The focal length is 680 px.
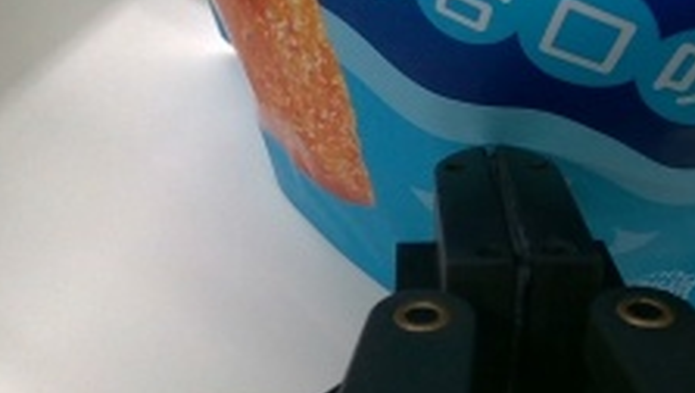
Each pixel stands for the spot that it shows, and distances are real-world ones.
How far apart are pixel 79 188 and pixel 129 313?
1.61 inches

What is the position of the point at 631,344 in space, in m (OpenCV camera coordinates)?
(0.028, 0.014, 0.064)

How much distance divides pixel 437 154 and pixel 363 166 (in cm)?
2.1

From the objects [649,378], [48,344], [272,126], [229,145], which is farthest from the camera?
[229,145]

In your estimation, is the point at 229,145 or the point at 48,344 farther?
the point at 229,145

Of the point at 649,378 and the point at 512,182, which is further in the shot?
the point at 512,182

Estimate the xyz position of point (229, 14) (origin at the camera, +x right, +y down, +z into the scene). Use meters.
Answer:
(-0.021, -0.034, 0.126)

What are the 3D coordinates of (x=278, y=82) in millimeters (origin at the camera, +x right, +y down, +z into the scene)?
(-12, -22, 129)

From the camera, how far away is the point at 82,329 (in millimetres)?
176

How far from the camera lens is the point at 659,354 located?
6.2 centimetres

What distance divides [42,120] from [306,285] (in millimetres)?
95

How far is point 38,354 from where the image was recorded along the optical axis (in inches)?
6.85

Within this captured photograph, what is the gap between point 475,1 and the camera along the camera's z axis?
0.271ft

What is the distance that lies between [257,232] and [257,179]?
0.016 meters

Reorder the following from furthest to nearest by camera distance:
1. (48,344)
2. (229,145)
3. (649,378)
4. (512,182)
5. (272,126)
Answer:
(229,145), (48,344), (272,126), (512,182), (649,378)

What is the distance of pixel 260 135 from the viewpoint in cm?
19.8

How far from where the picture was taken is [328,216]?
16.3 cm

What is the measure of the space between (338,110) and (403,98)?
18 millimetres

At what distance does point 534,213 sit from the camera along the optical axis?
0.254 ft

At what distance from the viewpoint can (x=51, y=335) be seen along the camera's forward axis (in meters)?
0.176

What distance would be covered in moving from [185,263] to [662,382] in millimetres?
141

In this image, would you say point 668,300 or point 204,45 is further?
point 204,45

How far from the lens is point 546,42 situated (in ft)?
0.266
